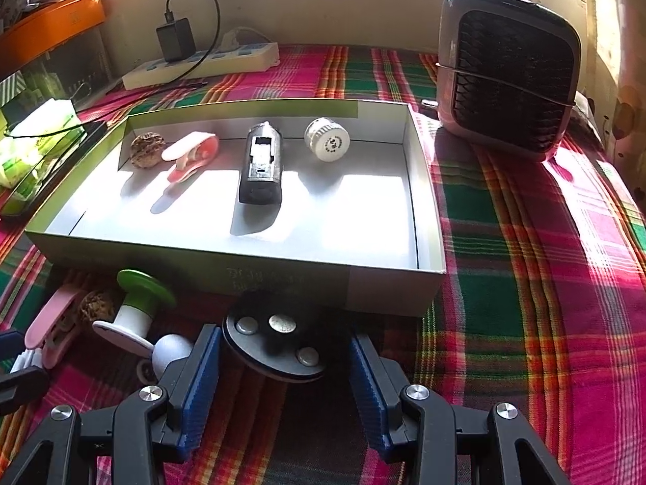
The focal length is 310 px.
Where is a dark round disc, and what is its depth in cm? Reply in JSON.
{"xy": [277, 345], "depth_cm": 11.1}
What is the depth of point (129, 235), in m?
0.192
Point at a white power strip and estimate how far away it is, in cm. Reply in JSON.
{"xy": [242, 61], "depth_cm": 36.2}
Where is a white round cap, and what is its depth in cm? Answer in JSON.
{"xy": [326, 139], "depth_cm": 19.6}
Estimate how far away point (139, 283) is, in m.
0.130
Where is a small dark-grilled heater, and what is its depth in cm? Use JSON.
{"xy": [507, 69], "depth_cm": 15.0}
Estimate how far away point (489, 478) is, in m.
0.047
